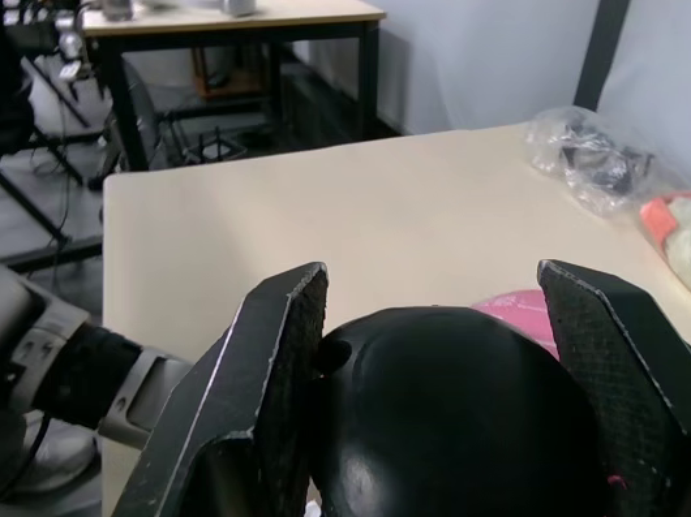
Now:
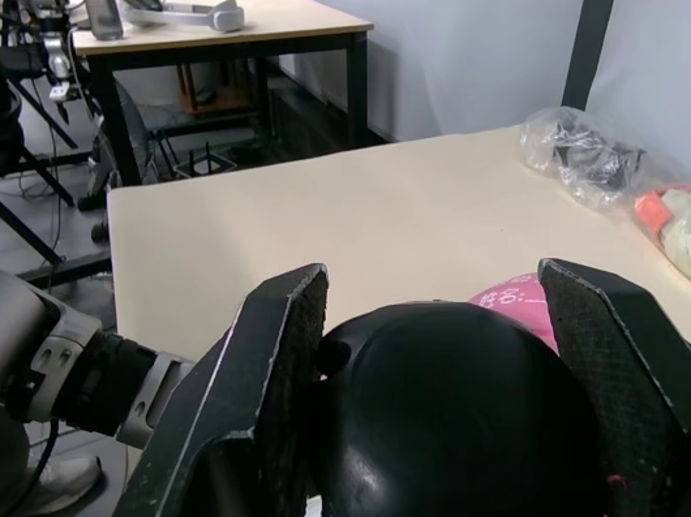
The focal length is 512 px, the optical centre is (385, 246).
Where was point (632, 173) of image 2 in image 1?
[640, 178]
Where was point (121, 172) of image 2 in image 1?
[129, 155]
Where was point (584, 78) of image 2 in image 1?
[598, 76]
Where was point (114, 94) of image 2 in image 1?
[121, 77]
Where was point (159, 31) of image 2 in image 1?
[169, 14]
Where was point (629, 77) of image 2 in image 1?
[643, 78]
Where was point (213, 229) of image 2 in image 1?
[210, 220]
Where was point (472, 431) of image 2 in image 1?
on the gripper
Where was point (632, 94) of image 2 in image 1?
[646, 95]
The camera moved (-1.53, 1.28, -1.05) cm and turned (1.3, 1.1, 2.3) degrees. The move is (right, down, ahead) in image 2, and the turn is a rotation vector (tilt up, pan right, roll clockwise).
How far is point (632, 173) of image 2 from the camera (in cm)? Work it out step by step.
In image 1: (640, 178)
Lens distortion: small
Corrected for the turn = (640, 178) rotated by (-1.3, -1.1, -2.3) degrees = (624, 181)
Parallax in x = 624 - 632 = -8 px, too small to triangulate
Depth ≈ 71.2 cm
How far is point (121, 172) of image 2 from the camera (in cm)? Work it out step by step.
In image 1: (129, 155)
Lens distortion: small
Corrected for the turn = (129, 155) rotated by (-1.3, -1.1, -2.3) degrees = (114, 177)
Parallax in x = 114 - 121 = -7 px, too small to triangulate
Depth ≈ 143.2 cm
